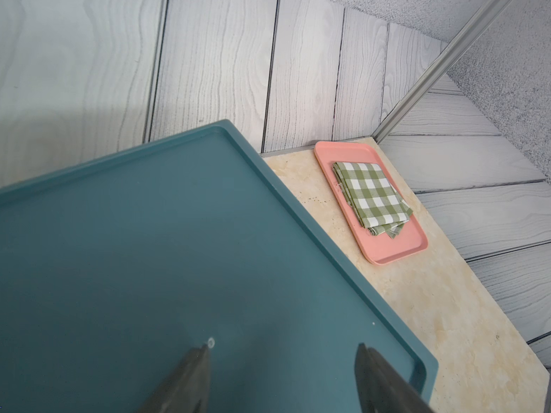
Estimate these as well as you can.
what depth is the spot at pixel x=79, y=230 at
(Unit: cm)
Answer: Roughly 10.4 centimetres.
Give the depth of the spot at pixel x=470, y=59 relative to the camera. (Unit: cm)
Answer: Estimated at 58.3 centimetres.
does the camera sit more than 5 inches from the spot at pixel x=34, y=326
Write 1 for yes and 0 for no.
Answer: 0
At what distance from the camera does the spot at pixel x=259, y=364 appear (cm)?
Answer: It's 10.2 centimetres away.
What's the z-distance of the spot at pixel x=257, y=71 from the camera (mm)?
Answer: 365 millimetres or so.
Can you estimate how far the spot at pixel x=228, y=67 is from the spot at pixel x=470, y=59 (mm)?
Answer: That's roughly 602 millimetres.
